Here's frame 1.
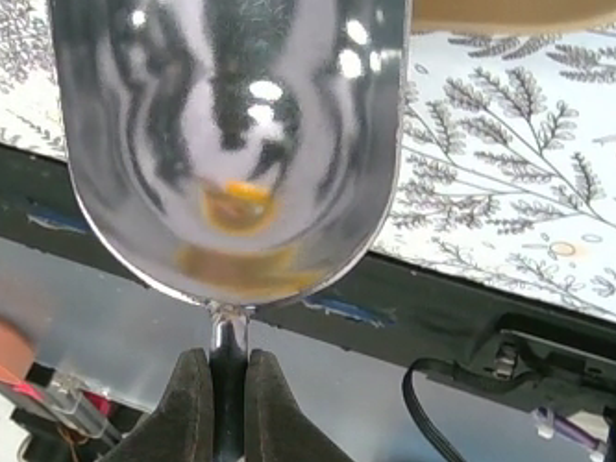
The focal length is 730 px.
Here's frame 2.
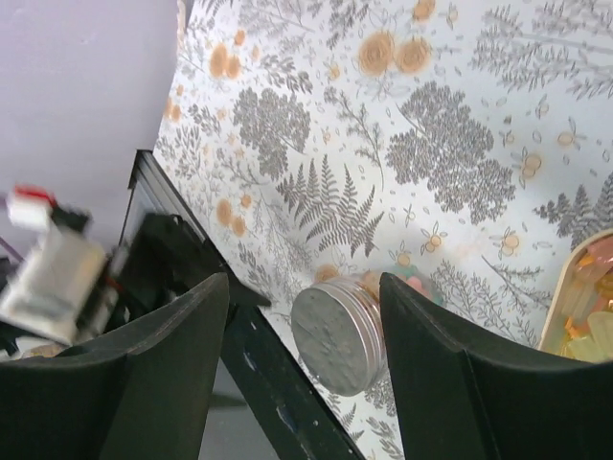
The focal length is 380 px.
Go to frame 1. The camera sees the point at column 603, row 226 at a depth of 27 centimetres.
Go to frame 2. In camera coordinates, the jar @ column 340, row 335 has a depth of 28 centimetres.
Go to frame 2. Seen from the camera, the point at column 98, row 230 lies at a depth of 81 centimetres.
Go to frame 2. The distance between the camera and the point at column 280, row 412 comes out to 49 centimetres.
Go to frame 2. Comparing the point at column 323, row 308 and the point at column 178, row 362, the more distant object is the point at column 323, row 308.
